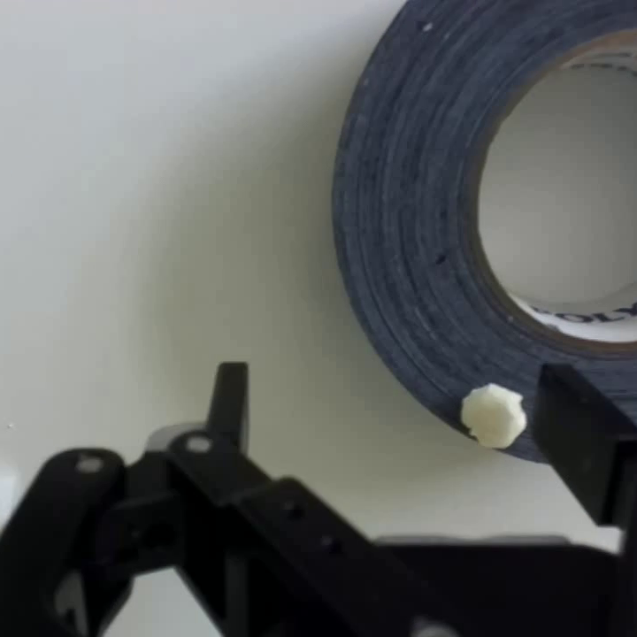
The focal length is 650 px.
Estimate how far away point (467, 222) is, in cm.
17.6
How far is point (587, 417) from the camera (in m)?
0.138
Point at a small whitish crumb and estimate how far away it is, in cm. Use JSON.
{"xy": [491, 410], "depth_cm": 17.6}
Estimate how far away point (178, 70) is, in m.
0.222
